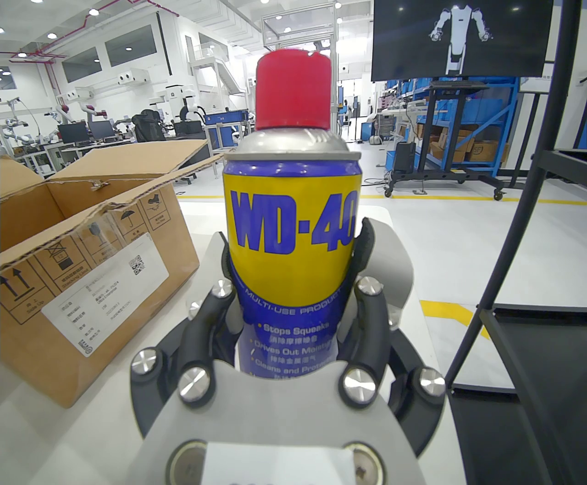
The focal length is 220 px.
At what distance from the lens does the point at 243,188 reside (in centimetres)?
8.1

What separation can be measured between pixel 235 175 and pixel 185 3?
6320 mm

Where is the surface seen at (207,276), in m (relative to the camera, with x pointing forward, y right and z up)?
(0.095, -0.033, -0.016)

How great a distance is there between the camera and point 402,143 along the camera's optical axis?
213.5 cm

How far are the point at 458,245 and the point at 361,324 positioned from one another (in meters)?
1.720

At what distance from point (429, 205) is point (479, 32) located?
58.83 inches

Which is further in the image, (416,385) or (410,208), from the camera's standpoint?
(410,208)

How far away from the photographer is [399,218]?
1784 mm

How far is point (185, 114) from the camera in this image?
3.843 metres

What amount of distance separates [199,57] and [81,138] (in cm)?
328.6

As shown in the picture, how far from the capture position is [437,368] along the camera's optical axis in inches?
7.87

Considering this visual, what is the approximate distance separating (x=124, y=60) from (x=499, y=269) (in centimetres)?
785.8

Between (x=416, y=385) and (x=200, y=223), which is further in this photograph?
(x=200, y=223)

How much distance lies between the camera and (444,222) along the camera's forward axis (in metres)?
1.648

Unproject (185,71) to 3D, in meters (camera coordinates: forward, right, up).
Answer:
(5.030, -2.313, 3.974)

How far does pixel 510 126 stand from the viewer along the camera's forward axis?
217.8 cm

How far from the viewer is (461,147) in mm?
2341

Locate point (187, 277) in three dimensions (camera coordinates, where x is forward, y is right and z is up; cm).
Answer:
(34.9, -15.0, -6.2)

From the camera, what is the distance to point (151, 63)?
5.073m

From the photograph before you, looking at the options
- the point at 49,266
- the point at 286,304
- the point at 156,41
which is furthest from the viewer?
the point at 156,41

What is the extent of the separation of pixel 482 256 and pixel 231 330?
1703 millimetres

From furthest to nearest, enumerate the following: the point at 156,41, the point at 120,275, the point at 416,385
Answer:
the point at 156,41, the point at 120,275, the point at 416,385

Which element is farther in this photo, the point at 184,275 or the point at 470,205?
the point at 470,205
